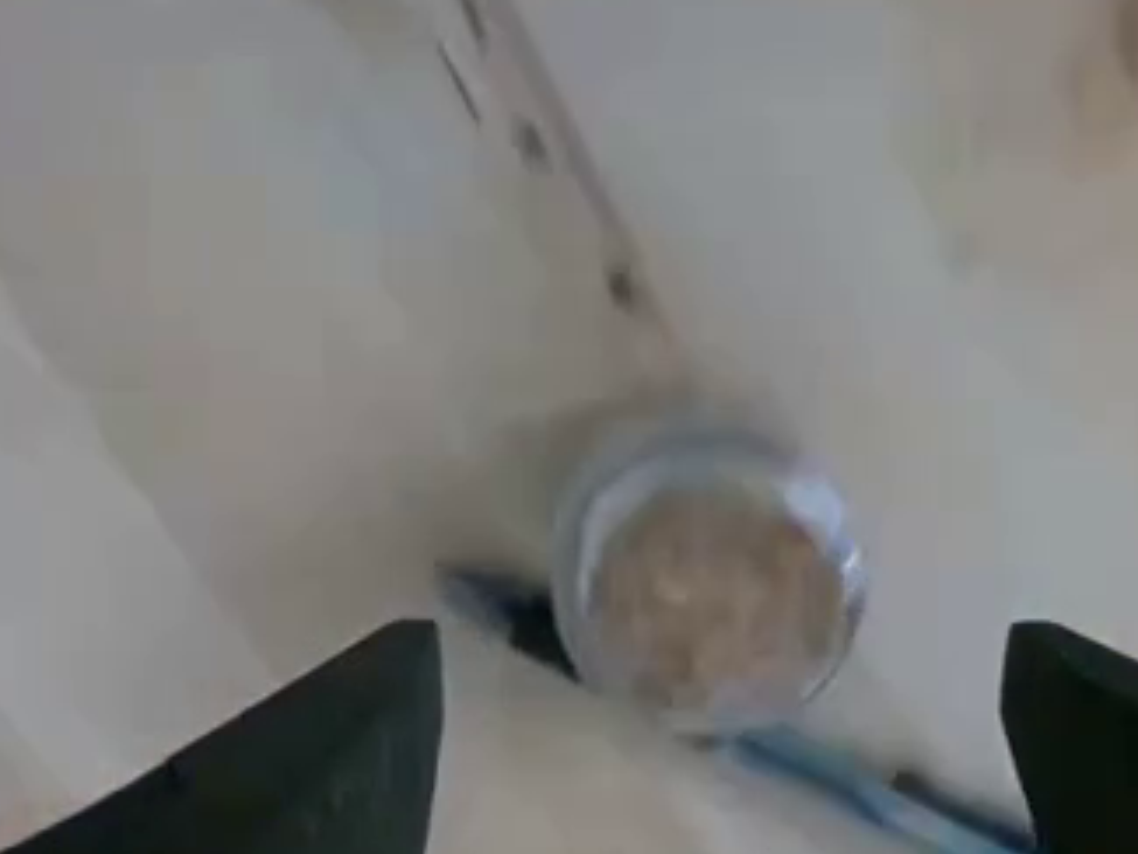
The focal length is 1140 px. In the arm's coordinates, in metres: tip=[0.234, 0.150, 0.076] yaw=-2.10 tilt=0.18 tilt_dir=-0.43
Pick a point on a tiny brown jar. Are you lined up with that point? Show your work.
Tiny brown jar: at (705, 572)
Spot straight below the gripper: (696, 498)
Gap right in the image ≈ 0.002 m
Gap up in the image ≈ -0.011 m
Image right, in the arm's axes = (cos(yaw), sin(yaw)) = (cos(-2.10), sin(-2.10)) = (-0.505, -0.863)
Image up, in the arm's axes = (-sin(yaw), cos(yaw)) = (0.863, -0.505)
Move = gap right * image right + gap up * image up = 0.002 * (-0.505, -0.863) + (-0.011) * (0.863, -0.505) = (-0.011, 0.004) m
New position = tip + move = (0.234, 0.150) + (-0.011, 0.004) = (0.223, 0.154) m
Distance to move = sqrt((-0.011)^2 + 0.004^2) = 0.012 m
Lined up (within 0.02 m)? 0.012 < 0.02, so yes
